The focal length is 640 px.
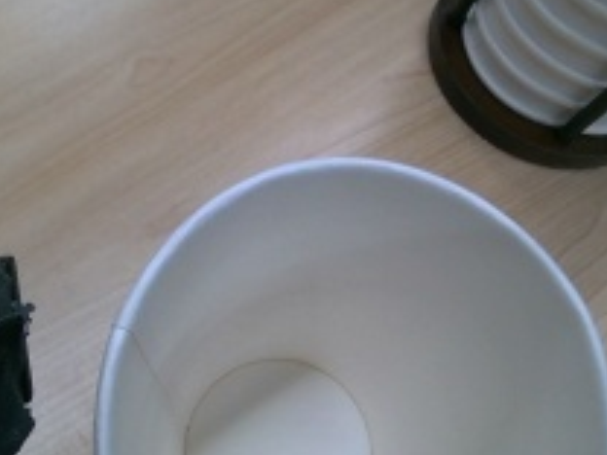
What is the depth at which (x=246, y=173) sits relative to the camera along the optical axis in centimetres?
23.8

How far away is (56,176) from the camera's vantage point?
0.736ft

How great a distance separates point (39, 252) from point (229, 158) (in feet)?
0.249

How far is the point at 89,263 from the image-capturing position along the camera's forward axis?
21.3 centimetres

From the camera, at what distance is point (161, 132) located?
23.9 centimetres

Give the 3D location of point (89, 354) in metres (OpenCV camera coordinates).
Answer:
(-0.070, 0.041, 0.201)

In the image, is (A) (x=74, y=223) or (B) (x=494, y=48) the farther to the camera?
(B) (x=494, y=48)

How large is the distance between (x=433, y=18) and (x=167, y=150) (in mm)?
127

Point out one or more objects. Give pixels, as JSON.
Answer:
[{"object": "empty cup", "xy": [357, 386]}]

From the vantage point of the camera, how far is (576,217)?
0.836 feet

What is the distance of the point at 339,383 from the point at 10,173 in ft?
0.448

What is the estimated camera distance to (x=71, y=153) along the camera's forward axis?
229 mm

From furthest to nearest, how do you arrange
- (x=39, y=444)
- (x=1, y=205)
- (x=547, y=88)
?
(x=547, y=88), (x=1, y=205), (x=39, y=444)

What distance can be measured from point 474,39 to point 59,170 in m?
0.165

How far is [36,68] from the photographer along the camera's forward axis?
0.241 meters

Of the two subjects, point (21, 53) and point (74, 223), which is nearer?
point (74, 223)

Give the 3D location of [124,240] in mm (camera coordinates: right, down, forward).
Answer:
(-63, 5, 219)

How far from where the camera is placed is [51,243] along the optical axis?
214 mm
